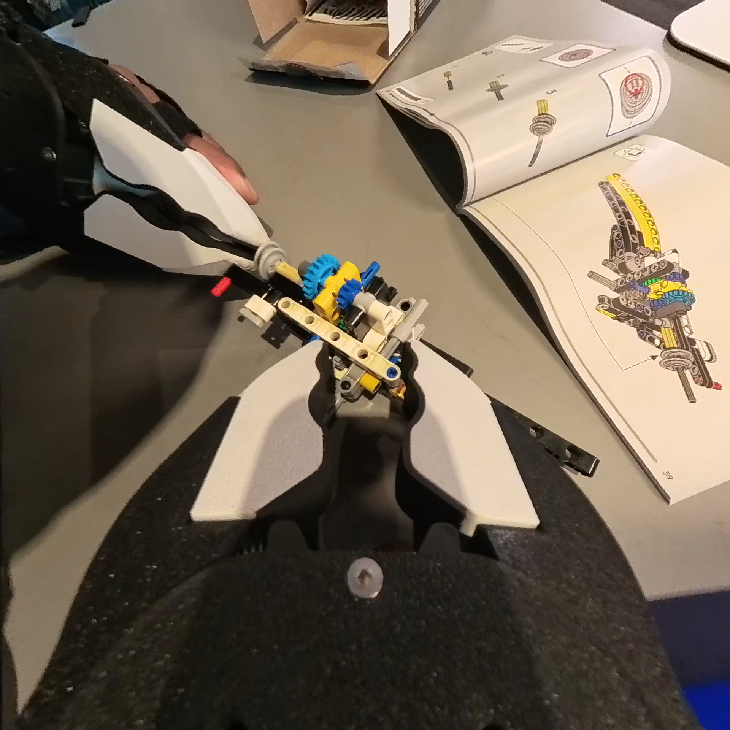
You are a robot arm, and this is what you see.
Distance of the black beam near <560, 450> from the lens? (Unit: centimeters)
It's about 14.2 cm away.

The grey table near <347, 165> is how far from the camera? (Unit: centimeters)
Depth: 24.1 cm.

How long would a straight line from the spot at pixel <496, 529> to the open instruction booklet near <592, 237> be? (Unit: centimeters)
It comes to 17.4 cm.

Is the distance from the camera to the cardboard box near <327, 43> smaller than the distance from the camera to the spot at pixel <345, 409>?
no

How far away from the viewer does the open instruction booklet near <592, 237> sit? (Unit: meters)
Estimated at 0.165 m.

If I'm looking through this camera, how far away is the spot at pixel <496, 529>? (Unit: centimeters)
6.2 cm or so.

